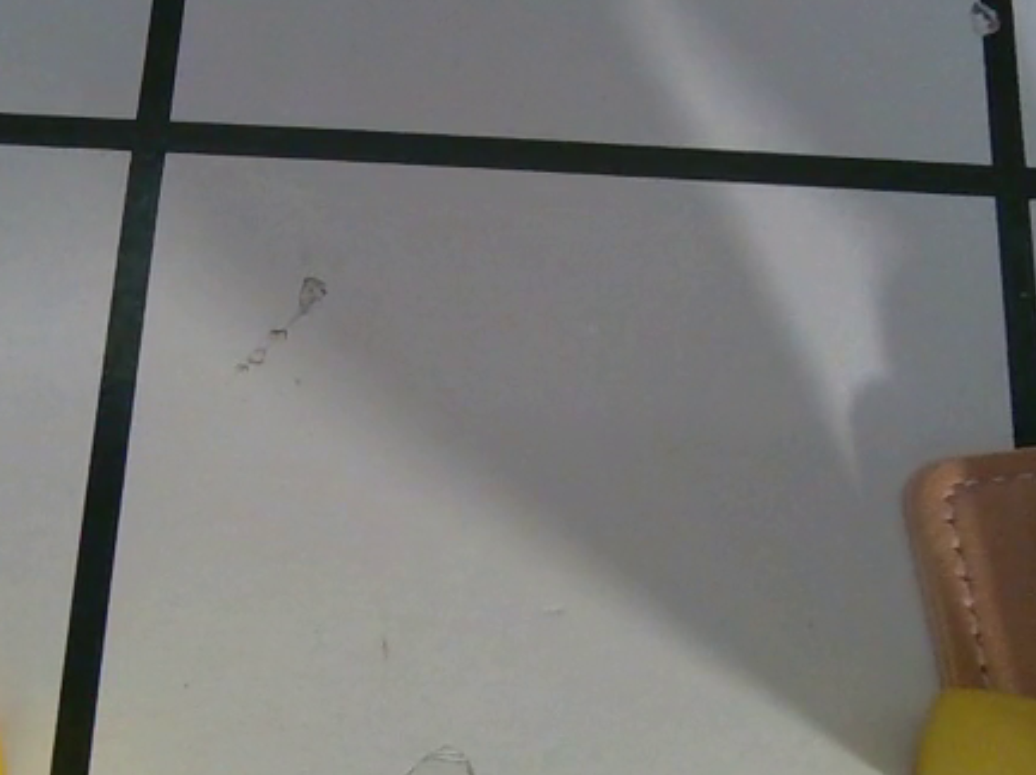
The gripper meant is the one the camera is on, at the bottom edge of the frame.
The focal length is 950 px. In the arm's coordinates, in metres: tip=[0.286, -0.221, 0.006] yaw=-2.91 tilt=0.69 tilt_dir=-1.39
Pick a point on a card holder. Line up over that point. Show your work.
Card holder: at (986, 525)
Spot straight below the gripper: (451, 735)
Gap right in the picture ≈ 0.056 m
Gap up in the picture ≈ 0.021 m
Picture right, in the arm's axes = (cos(yaw), sin(yaw)) = (cos(-2.91), sin(-2.91)) = (-0.973, -0.230)
Picture up, in the arm's axes = (-sin(yaw), cos(yaw)) = (0.230, -0.973)
Move = gap right · picture right + gap up · picture up = 0.056 · (-0.973, -0.230) + 0.021 · (0.230, -0.973) = (-0.050, -0.033) m
New position = tip + move = (0.286, -0.221) + (-0.050, -0.033) = (0.236, -0.254) m
Length of the move = √((-0.050)² + (-0.033)²) = 0.060 m
Lined up before the move (within 0.02 m)? 0.060 ≥ 0.02, so no
